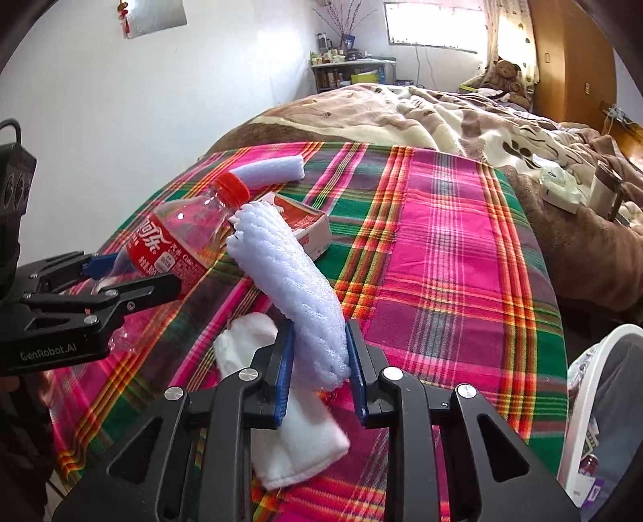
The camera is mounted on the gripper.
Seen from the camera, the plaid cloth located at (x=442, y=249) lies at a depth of 0.184 metres.
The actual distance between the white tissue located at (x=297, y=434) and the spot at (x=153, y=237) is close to 0.138 metres.
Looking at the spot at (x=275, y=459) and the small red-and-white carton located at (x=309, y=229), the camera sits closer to the spot at (x=275, y=459).
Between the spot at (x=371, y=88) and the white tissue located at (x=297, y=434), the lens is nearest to the white tissue located at (x=297, y=434).
